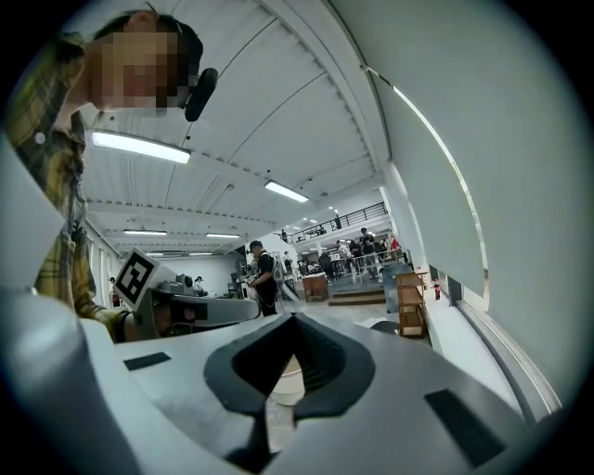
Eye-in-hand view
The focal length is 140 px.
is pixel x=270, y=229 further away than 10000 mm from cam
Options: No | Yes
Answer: No
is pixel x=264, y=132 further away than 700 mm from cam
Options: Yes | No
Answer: Yes
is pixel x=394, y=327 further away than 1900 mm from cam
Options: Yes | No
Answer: No
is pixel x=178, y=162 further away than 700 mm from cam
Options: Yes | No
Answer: Yes
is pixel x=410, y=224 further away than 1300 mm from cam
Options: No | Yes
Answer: Yes
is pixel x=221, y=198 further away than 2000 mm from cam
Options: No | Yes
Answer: Yes
